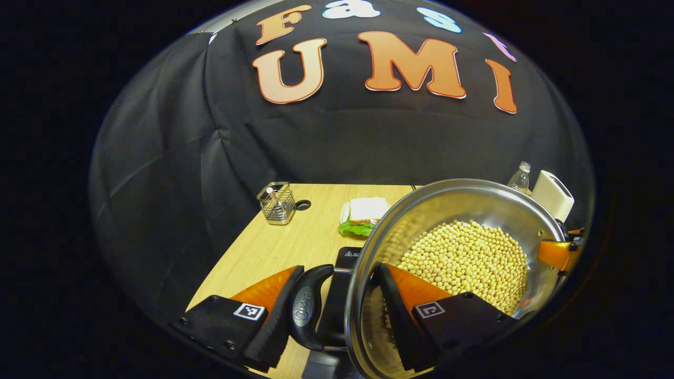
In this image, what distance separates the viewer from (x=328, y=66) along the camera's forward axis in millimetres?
399

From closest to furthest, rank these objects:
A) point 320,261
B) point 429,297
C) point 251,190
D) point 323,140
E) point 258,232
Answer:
point 429,297 < point 320,261 < point 258,232 < point 323,140 < point 251,190

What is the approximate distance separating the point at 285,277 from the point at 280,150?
61.4 cm

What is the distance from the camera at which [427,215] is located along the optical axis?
0.167 m

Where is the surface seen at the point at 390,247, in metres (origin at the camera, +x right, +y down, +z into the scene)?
(0.053, 0.063, 0.149)

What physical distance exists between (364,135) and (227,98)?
600mm

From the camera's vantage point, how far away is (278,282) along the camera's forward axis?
101mm

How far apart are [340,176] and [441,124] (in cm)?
43.8

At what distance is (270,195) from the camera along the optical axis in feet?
1.154

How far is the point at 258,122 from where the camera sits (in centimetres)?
56.7

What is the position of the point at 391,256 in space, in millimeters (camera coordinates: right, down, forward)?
(56, 76, 151)

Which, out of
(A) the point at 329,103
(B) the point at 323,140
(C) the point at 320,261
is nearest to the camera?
(C) the point at 320,261

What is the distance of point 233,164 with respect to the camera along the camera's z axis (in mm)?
624

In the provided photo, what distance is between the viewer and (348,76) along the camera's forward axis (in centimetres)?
41.4

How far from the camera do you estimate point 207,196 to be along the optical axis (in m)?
0.516

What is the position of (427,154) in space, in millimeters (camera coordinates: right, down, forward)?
(318, -144, 513)

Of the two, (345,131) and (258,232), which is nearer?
(258,232)

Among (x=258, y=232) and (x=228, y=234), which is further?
(x=228, y=234)

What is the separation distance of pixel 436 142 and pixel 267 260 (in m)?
0.640

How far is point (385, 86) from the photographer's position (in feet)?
1.340

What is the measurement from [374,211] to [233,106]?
707mm

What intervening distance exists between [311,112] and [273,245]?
484 mm

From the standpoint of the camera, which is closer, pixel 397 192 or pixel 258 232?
pixel 258 232
